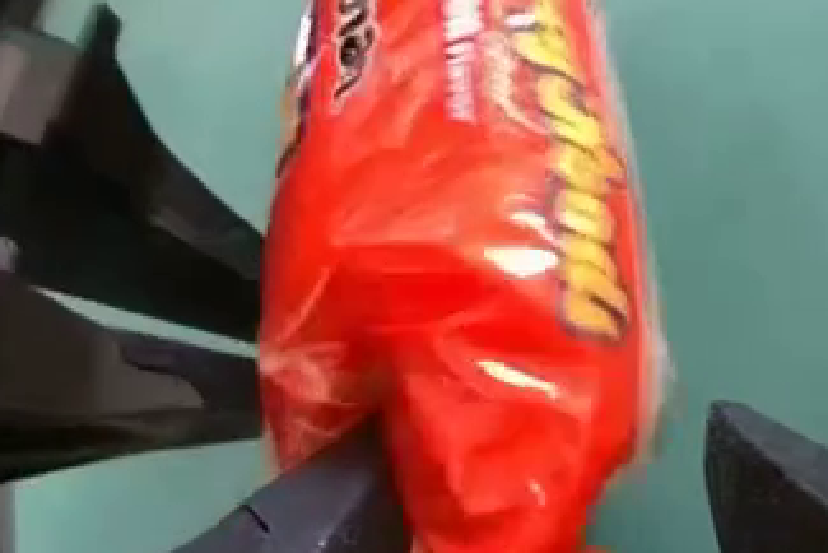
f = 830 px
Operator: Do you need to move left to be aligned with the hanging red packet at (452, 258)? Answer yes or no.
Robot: yes
